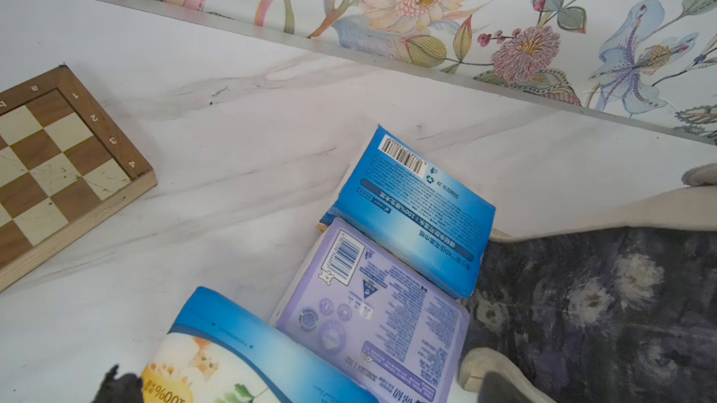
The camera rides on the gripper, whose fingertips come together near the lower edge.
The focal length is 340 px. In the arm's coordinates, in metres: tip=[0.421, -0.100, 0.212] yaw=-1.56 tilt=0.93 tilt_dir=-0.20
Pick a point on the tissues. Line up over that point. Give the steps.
Tissues: at (262, 400)
Where the gripper would land: (261, 382)
Offset right in the image ≈ 0.002 m
Offset up in the image ≈ -0.009 m
Image right, in the arm's axes = (cos(yaw), sin(yaw)) = (cos(-1.56), sin(-1.56)) = (0.011, -1.000)
Image up, in the arm's axes = (-sin(yaw), cos(yaw)) = (1.000, 0.011)
Move = offset right × image right + offset up × image up = 0.002 × (0.011, -1.000) + (-0.009) × (1.000, 0.011) = (-0.009, -0.002) m
Goal = tip + move = (0.421, -0.100) + (-0.009, -0.002) = (0.412, -0.102) m
Distance to move = √((-0.009)² + (-0.002)²) = 0.009 m
Lined up to begin with (within 0.02 m)? 0.009 < 0.02, so yes
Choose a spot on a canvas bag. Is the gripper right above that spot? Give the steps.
Canvas bag: at (649, 326)
Where the gripper would land: (261, 382)
Offset right in the image ≈ 0.232 m
Offset up in the image ≈ 0.026 m
Image right, in the arm's axes = (cos(yaw), sin(yaw)) = (cos(-1.56), sin(-1.56)) = (0.011, -1.000)
Image up, in the arm's axes = (-sin(yaw), cos(yaw)) = (1.000, 0.011)
Move = offset right × image right + offset up × image up = 0.232 × (0.011, -1.000) + 0.026 × (1.000, 0.011) = (0.029, -0.232) m
Goal = tip + move = (0.421, -0.100) + (0.029, -0.232) = (0.450, -0.332) m
Distance to move = √(0.029² + (-0.232)²) = 0.234 m
Lined up (within 0.02 m)? 0.234 ≥ 0.02, so no
